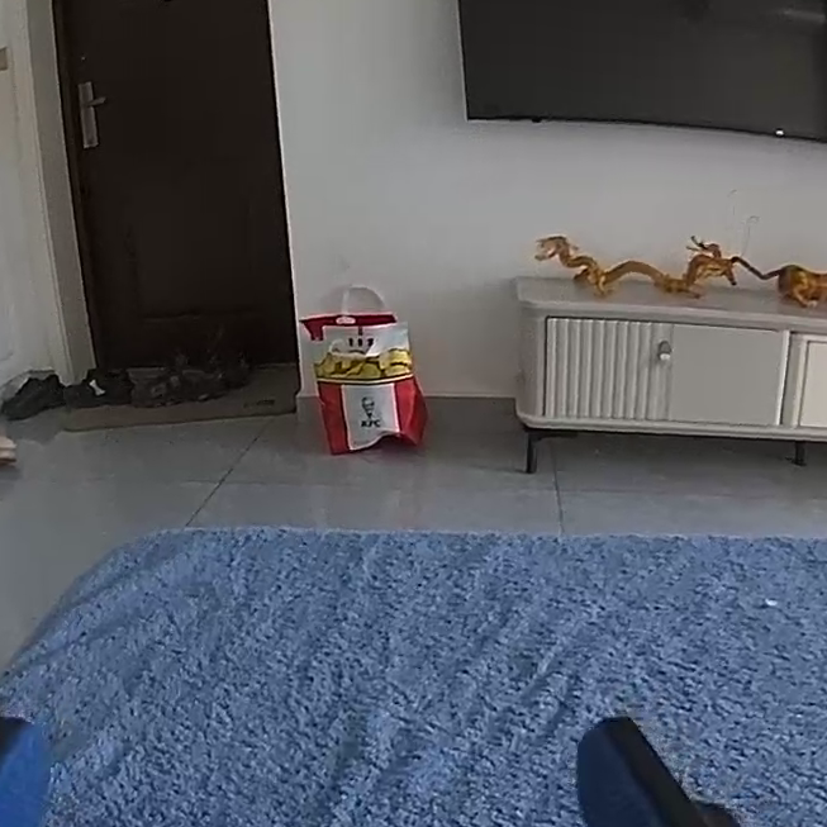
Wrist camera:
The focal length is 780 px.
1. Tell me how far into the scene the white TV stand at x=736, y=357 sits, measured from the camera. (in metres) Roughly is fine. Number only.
1.6
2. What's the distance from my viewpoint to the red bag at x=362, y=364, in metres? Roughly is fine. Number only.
1.8
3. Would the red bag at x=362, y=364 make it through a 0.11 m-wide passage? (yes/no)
no
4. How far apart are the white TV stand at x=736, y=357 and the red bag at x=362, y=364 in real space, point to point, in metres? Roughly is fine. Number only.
0.9
